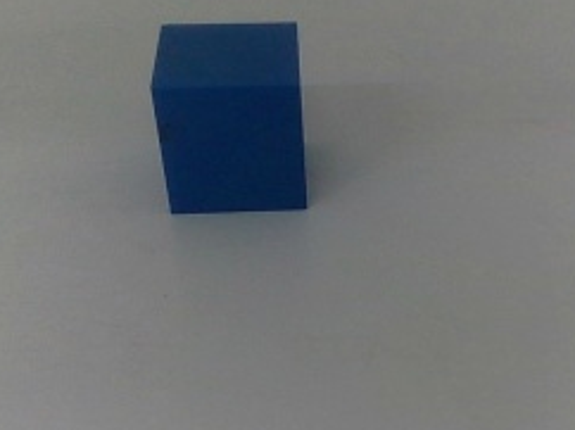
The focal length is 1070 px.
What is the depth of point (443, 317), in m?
0.35
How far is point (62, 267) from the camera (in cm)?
36.9
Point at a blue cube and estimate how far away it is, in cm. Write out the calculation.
Position in the image: (234, 117)
Edges: (225, 25), (231, 210)
Span in pixels = √((231 - 225)² + (210 - 25)²) = 185 px
Actual span ≈ 7.0 cm
Distance = focal length · actual span / span in pixels = 1070 · 7.0 / 185 = 40.5 cm
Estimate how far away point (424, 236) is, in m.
0.38
